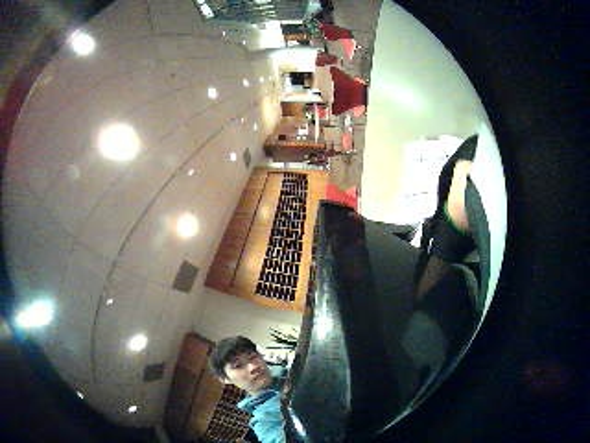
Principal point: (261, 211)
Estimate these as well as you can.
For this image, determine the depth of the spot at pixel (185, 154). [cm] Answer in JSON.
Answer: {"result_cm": 208.5}
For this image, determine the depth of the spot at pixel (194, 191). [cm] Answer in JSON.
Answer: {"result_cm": 237.6}
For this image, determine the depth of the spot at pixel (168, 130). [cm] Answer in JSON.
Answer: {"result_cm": 171.2}
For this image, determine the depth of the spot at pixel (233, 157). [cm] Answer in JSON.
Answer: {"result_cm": 326.9}
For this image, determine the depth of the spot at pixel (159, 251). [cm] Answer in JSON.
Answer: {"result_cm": 181.9}
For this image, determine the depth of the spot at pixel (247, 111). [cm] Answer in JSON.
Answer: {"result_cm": 349.4}
